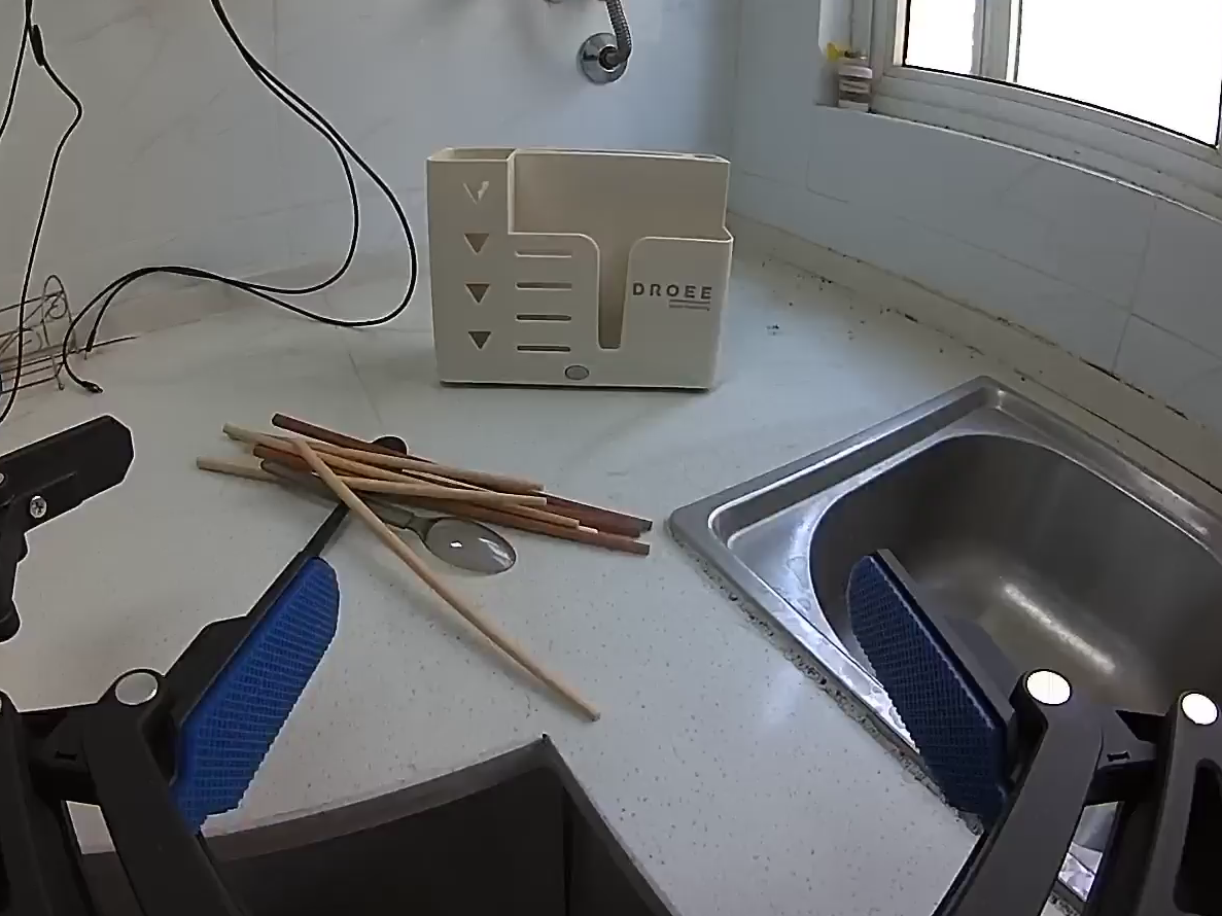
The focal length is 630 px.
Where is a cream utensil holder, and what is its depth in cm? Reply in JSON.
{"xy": [575, 269], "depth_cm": 42.4}
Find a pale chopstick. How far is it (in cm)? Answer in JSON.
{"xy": [347, 496], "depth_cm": 31.8}
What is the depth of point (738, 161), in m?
0.839
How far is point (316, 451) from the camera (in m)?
0.354
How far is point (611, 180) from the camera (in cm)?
43.8
